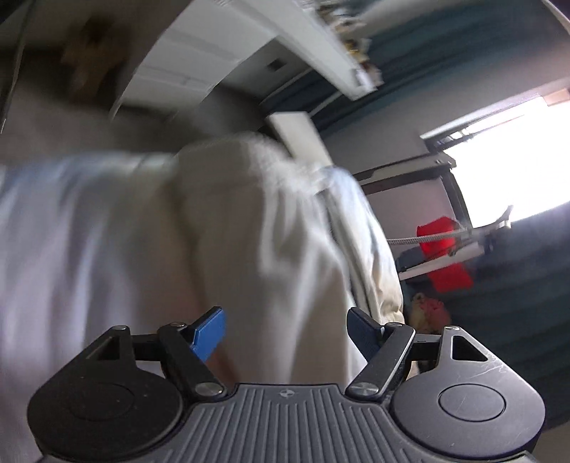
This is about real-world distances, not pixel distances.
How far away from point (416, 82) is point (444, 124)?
307mm

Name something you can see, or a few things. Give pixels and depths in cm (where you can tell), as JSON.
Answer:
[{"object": "white garment", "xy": [249, 228]}, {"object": "pale stool", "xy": [299, 134], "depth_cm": 103.7}]

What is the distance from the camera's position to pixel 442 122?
1282 millimetres

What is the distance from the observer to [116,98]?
71.6 centimetres

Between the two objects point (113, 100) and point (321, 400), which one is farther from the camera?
point (113, 100)

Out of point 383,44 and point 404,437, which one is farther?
point 383,44

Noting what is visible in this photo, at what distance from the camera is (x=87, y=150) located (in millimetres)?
657

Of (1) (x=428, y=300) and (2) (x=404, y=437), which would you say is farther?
(1) (x=428, y=300)

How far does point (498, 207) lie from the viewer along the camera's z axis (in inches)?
48.38

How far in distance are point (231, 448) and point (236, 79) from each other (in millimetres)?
1739

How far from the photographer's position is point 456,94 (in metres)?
1.164

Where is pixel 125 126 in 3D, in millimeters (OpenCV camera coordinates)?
(-639, -473, 801)

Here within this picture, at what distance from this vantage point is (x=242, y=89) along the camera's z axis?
1.486 m

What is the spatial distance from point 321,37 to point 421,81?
2.633 ft

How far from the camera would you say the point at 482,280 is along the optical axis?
3.987 ft

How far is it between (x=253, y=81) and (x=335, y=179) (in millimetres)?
1367

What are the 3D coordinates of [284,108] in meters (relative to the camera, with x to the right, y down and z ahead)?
(-0.034, -0.928, 1.592)

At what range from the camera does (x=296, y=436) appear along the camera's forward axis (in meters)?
0.045
